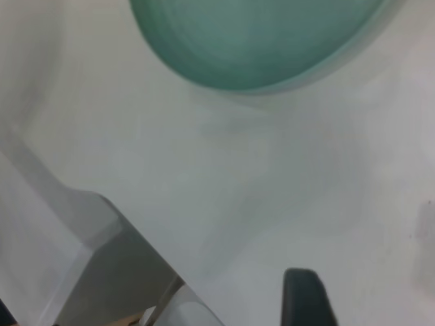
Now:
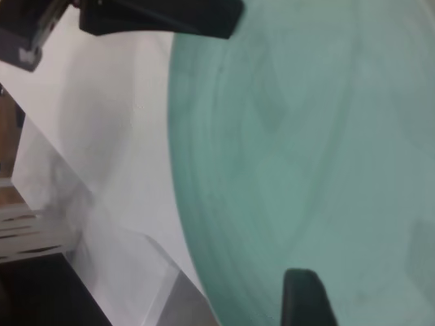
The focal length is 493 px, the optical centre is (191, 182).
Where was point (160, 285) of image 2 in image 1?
[70, 266]
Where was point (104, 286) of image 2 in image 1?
[2, 267]
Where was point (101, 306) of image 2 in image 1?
out of view
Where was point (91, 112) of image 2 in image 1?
[32, 48]
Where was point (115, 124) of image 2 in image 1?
[64, 63]
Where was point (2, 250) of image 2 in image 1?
out of view
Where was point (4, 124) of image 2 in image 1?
out of view
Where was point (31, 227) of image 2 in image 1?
out of view
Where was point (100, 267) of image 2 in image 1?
out of view
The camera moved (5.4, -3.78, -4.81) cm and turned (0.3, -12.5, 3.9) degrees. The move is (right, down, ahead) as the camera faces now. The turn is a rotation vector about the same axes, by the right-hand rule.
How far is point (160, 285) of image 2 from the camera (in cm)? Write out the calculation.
Same point in image 1: (70, 266)
Lens distortion: small
Without the rotation = (70, 266) rotated by (-0.3, 12.5, -3.9) degrees = (186, 271)
Parallax in x = 186 - 160 = 26 px
Pixels from centre = 186 - 191 = -5 px
Depth = (focal length × move right - pixels from centre × move ahead) / parallax = (493 × 5.4 - (-5) × (-4.81)) / 26 = (2662.2 - 24.05) / 26 = 2638.15 / 26 = 101.5 cm
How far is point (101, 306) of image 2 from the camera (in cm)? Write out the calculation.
Same point in image 1: out of view, so can't triangulate
Estimated depth ≈ 117.2 cm
